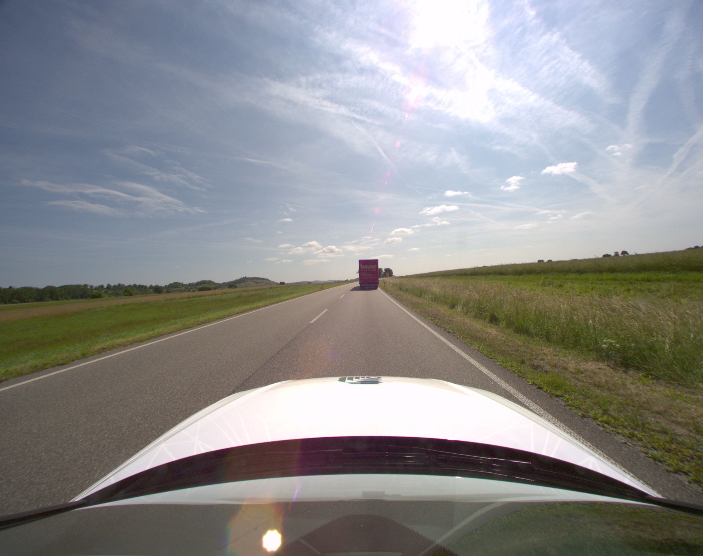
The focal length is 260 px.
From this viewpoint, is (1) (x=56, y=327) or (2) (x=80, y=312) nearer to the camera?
(1) (x=56, y=327)

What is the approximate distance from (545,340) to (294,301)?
15970 mm

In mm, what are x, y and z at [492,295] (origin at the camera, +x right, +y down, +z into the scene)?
(5423, 756, 10451)

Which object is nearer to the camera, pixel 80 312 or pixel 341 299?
pixel 341 299

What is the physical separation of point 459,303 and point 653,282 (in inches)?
276

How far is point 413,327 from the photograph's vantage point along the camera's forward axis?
26.8 feet

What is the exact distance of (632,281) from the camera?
36.0 ft

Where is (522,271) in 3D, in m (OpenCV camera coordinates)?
(14.89, -0.44, 23.62)

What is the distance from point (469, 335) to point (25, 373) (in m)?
9.25

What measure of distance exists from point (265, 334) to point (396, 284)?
3129 centimetres

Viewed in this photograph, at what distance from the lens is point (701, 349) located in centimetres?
367

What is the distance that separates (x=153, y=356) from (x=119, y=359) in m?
0.63

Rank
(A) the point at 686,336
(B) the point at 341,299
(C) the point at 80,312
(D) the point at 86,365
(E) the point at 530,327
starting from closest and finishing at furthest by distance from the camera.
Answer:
1. (A) the point at 686,336
2. (D) the point at 86,365
3. (E) the point at 530,327
4. (B) the point at 341,299
5. (C) the point at 80,312

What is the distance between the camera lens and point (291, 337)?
7.04 m

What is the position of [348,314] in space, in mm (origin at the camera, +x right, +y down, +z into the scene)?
(-334, 1608, 11185)

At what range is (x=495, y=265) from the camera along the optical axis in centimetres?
2958

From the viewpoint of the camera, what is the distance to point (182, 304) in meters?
39.7

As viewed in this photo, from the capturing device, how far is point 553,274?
18516 mm

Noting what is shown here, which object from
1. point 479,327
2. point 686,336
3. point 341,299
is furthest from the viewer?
point 341,299

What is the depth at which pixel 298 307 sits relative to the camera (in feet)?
49.9

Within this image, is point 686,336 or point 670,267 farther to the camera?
point 670,267

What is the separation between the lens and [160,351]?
615 centimetres

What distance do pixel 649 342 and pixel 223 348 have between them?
7.91 metres
